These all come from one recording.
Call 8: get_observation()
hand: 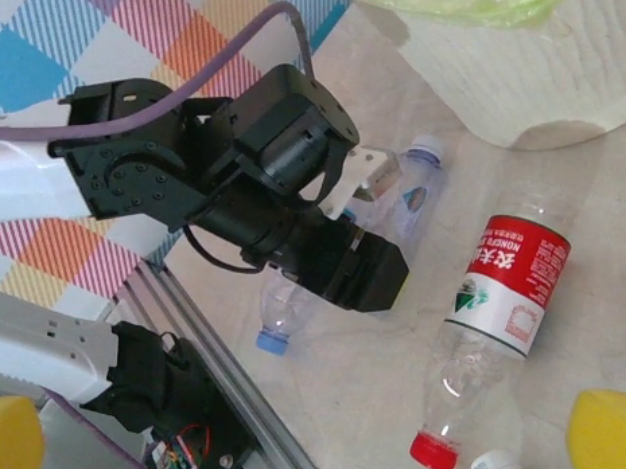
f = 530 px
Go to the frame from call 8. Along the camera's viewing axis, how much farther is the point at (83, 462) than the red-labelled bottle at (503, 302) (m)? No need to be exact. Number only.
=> 0.31
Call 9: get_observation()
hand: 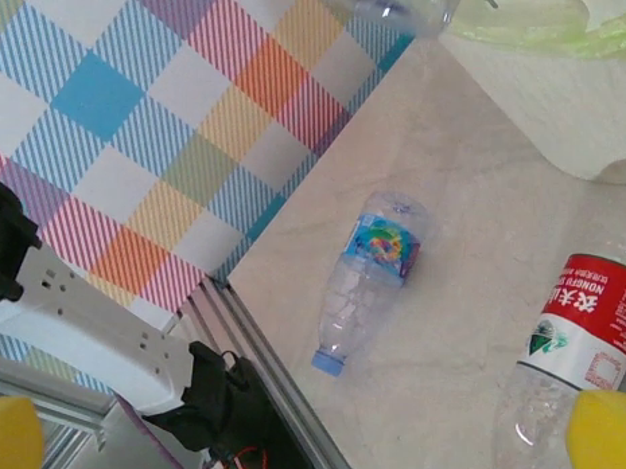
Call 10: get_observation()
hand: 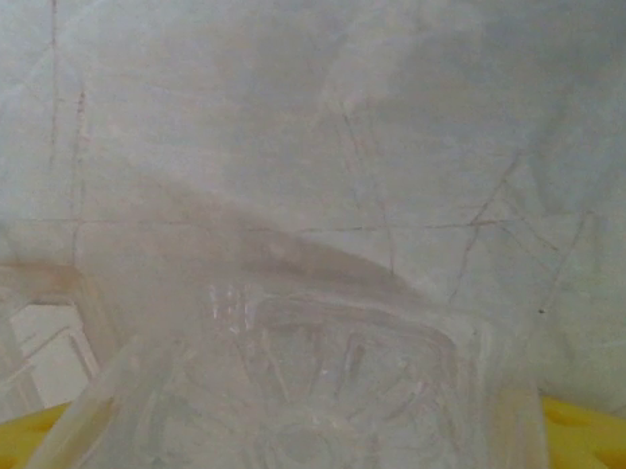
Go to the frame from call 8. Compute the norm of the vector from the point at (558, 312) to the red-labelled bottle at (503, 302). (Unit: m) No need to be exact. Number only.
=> 0.06
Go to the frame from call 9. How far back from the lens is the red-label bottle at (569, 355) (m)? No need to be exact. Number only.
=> 0.36
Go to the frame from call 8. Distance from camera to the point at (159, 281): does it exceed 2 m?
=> No
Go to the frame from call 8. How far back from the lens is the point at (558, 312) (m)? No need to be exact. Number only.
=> 0.41
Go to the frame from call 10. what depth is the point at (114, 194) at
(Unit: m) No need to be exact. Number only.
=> 0.11
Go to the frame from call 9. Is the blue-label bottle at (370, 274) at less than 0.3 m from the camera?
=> No
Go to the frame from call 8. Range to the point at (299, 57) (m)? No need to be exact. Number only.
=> 0.86
